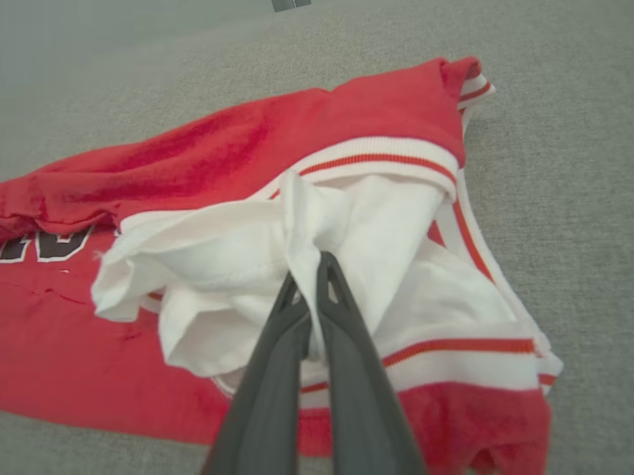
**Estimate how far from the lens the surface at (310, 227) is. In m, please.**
0.097 metres

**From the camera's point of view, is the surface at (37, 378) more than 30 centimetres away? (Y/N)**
N

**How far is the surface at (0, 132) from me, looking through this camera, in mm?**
318 millimetres

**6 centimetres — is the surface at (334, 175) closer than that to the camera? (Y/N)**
N

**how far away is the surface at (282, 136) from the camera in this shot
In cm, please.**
15.9 centimetres

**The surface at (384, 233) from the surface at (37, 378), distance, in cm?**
17.9 centimetres

